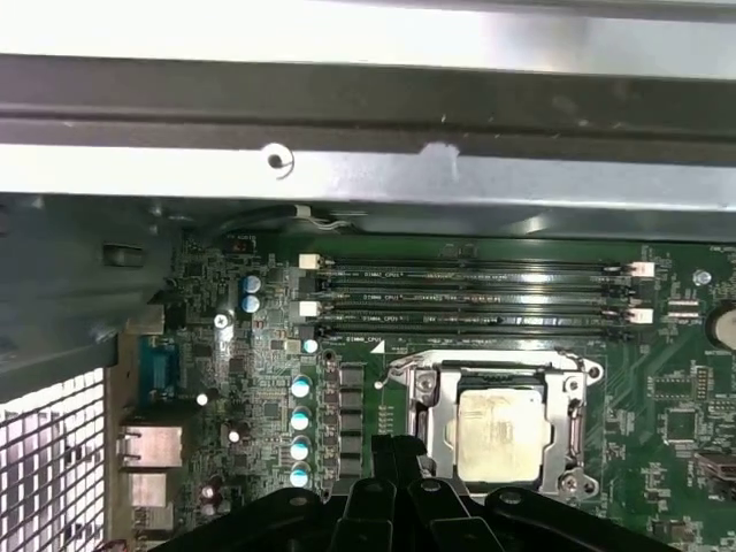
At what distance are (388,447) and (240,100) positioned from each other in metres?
0.115

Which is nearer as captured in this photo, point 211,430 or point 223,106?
point 223,106

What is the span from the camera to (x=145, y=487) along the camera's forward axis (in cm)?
18.4

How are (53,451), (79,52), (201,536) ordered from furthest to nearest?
(53,451)
(201,536)
(79,52)

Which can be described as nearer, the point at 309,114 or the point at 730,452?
the point at 309,114

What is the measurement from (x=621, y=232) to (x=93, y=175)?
0.677ft

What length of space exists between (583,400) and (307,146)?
199 millimetres

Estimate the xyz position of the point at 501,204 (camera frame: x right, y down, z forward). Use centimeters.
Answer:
(2.0, -1.1, 6.5)

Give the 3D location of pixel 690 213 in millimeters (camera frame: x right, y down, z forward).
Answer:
(49, -10, 67)

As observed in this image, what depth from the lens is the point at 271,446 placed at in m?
0.213

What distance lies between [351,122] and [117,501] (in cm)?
19.0

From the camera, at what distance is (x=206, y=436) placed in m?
0.212

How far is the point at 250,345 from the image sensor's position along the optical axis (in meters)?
0.212

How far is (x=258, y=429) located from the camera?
213mm

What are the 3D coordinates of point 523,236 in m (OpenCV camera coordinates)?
(0.072, -0.020, 0.208)

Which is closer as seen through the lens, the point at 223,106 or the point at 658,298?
the point at 223,106

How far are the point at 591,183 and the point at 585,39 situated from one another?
20mm

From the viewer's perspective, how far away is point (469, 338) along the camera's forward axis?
21.4 cm

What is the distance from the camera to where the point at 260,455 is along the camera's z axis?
0.700 ft

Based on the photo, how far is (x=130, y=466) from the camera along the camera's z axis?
0.600 feet

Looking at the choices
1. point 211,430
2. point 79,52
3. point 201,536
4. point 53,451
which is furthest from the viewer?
point 211,430

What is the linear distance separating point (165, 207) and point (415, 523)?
0.372 ft

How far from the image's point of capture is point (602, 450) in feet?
0.716
